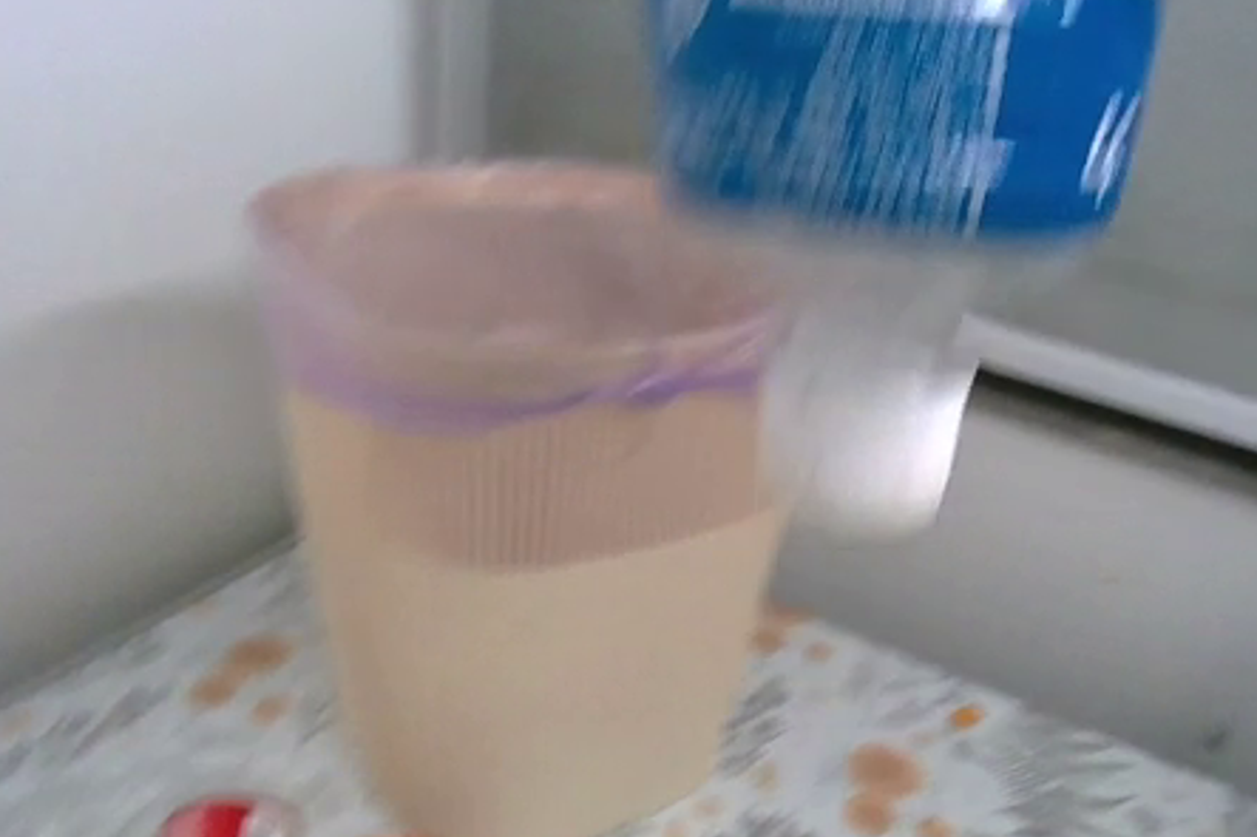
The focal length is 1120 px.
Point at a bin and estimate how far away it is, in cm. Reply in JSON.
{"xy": [523, 659], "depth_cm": 50.7}
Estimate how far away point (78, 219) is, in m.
0.635
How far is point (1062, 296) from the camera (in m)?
0.757
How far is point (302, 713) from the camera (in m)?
0.666
